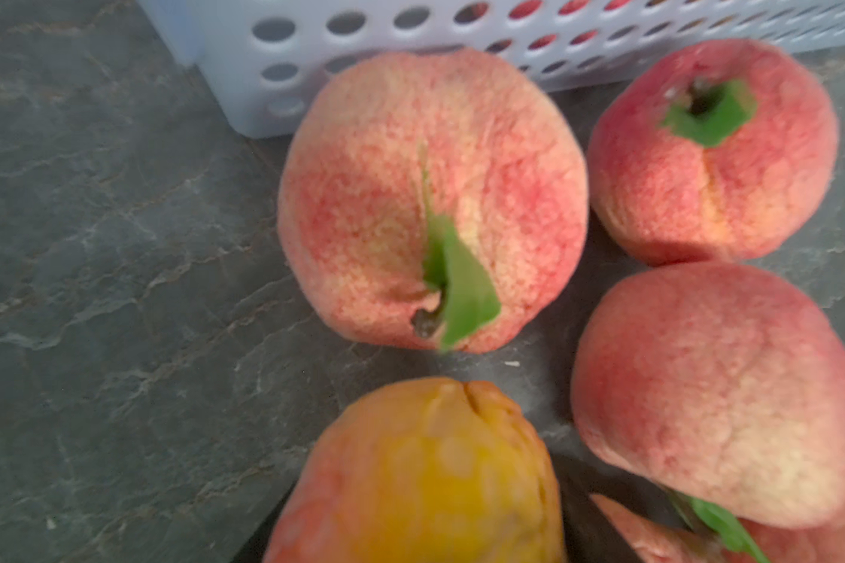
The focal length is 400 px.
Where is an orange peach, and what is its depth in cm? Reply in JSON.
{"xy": [420, 505], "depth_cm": 6.2}
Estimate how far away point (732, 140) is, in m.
0.105
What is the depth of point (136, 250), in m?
0.116
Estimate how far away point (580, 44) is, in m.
0.127
